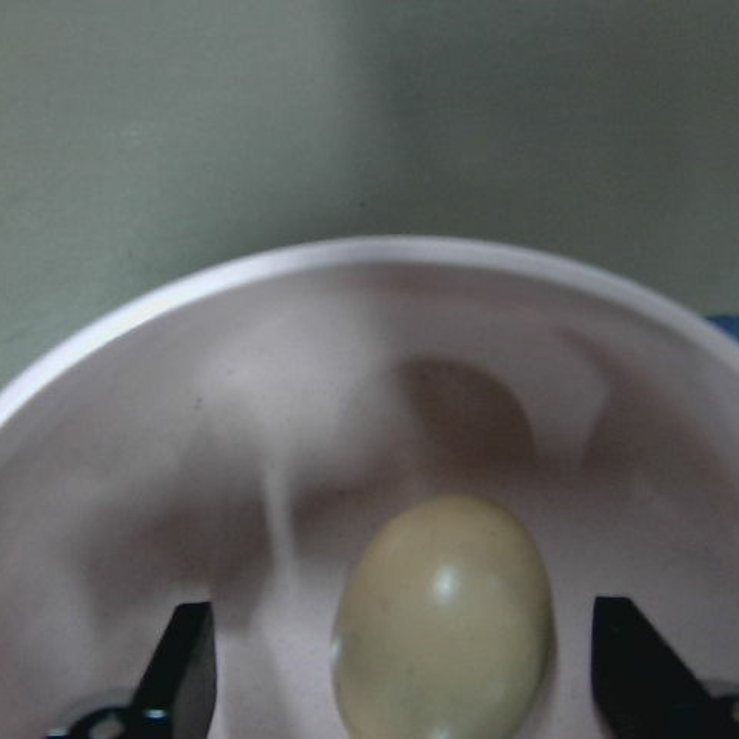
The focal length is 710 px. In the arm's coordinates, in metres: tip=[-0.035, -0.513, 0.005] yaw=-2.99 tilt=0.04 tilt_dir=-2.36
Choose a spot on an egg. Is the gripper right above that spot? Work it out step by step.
Egg: pixel (442, 630)
Where the gripper would land: (398, 628)
Error right in the picture ≈ 0.006 m
Error up in the picture ≈ 0.012 m
Picture right, in the arm's axes = (cos(yaw), sin(yaw)) = (cos(-2.99), sin(-2.99)) = (-0.989, -0.151)
Picture up, in the arm's axes = (-sin(yaw), cos(yaw)) = (0.151, -0.989)
Move = error right * picture right + error up * picture up = 0.006 * (-0.989, -0.151) + 0.012 * (0.151, -0.989) = (-0.004, -0.013) m
Target = tip + move = (-0.035, -0.513) + (-0.004, -0.013) = (-0.039, -0.526) m
Distance to move = sqrt((-0.004)^2 + (-0.013)^2) = 0.014 m
Lined up (within 0.02 m)? 0.014 < 0.02, so yes
